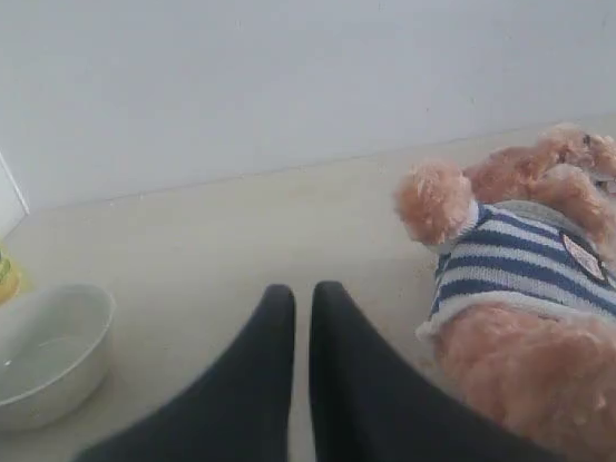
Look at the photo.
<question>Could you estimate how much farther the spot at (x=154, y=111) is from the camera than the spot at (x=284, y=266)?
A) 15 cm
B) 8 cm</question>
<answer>A</answer>
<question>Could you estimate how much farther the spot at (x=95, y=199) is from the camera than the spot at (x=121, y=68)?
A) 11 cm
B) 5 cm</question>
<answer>A</answer>
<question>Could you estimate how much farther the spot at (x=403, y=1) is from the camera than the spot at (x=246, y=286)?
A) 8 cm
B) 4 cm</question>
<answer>A</answer>
